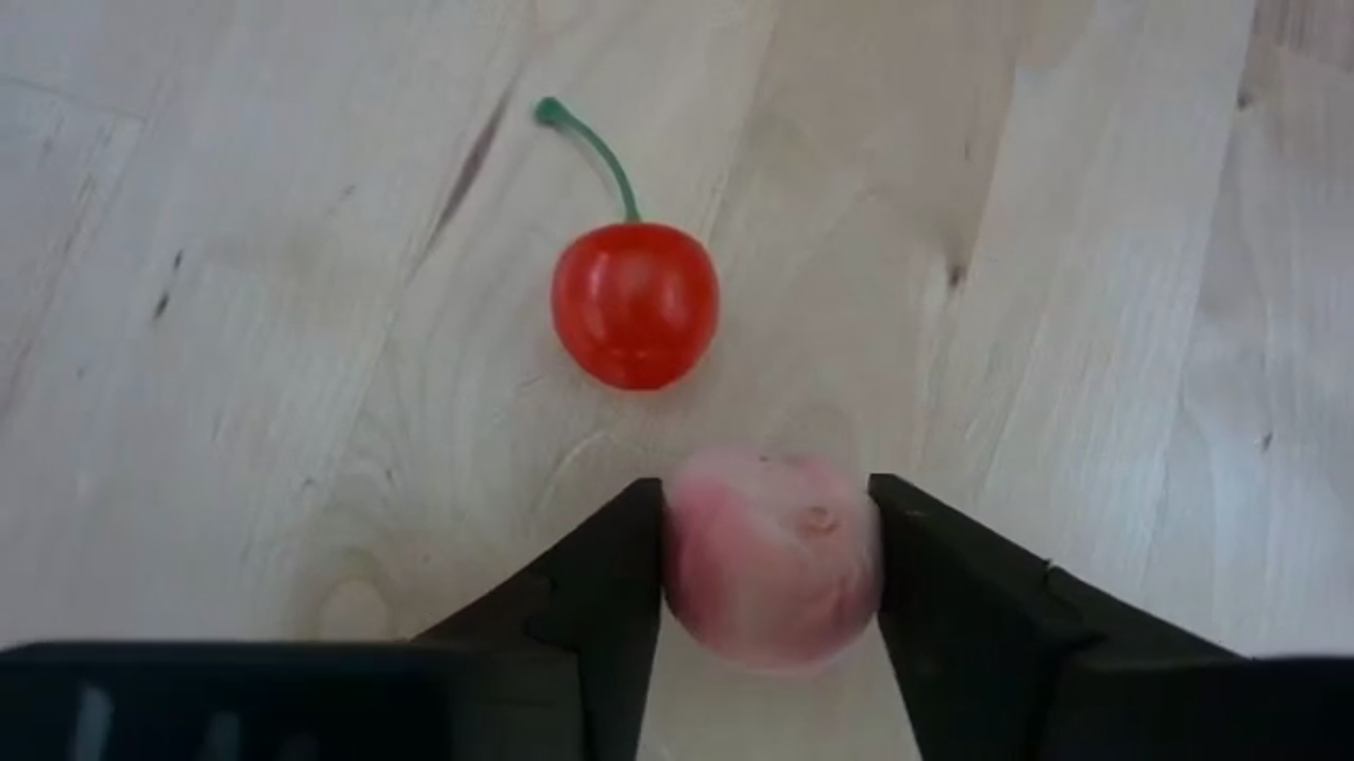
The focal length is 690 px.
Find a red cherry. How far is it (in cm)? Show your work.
Location: (637, 286)
Edges: (553, 306), (718, 306)
Apparent span = 718 - 553 = 165 px
Actual span ≈ 2.5 cm
Depth = focal length * actual span / apparent span = 690 * 2.5 / 165 = 10.5 cm
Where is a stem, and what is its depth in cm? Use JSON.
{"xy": [557, 117], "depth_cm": 11.9}
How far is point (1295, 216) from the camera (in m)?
0.137
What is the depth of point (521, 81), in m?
0.119
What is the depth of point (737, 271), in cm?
12.0
